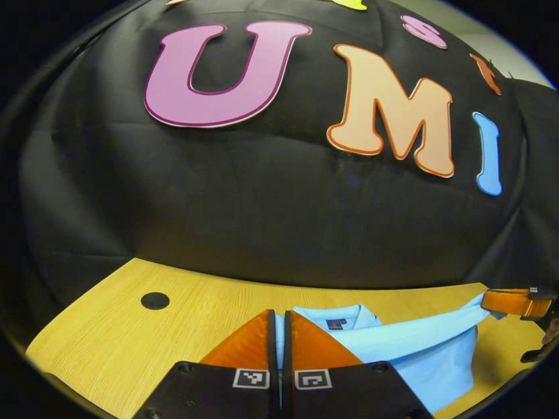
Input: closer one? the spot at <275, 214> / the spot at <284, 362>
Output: spot at <284, 362>
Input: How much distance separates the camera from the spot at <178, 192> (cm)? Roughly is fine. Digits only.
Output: 36
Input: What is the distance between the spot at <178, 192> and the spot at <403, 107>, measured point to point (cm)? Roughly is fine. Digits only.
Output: 48
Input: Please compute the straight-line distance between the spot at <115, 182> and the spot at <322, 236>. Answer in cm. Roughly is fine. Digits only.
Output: 44
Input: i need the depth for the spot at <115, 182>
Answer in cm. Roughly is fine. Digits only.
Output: 34
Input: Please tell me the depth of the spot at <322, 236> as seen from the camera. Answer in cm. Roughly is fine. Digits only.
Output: 39
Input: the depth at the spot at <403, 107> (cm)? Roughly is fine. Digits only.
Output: 33
